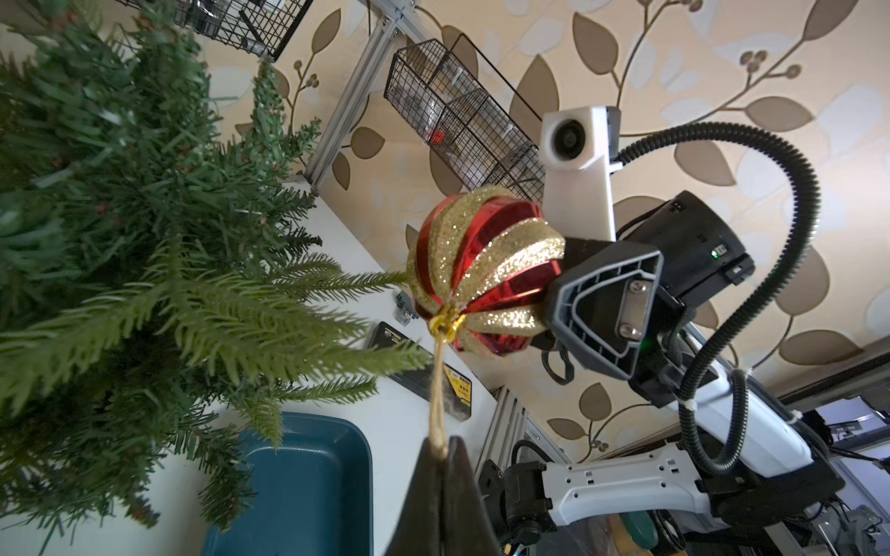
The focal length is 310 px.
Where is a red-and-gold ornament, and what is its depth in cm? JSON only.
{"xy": [486, 253], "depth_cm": 13.5}
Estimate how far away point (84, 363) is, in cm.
8.9
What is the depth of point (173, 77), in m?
0.115
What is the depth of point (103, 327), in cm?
9.8
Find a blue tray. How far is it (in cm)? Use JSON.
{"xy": [310, 516], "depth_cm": 38.1}
